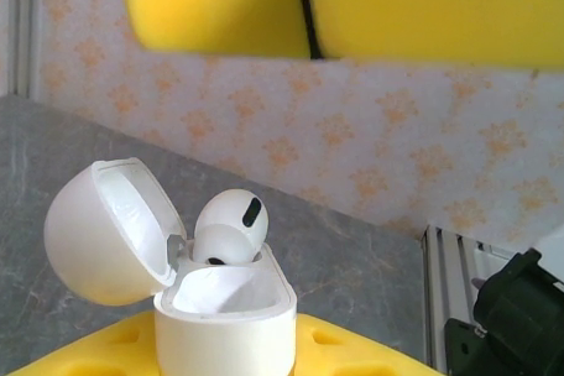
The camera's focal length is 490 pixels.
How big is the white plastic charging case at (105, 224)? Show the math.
Real span: about 2.0 cm
Opposite edges: (73, 179), (153, 293)
Span in pixels = sqrt((153 - 73)^2 + (293 - 179)^2) = 139 px
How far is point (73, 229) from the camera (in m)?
0.07
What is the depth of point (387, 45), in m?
0.07
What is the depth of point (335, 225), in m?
0.66
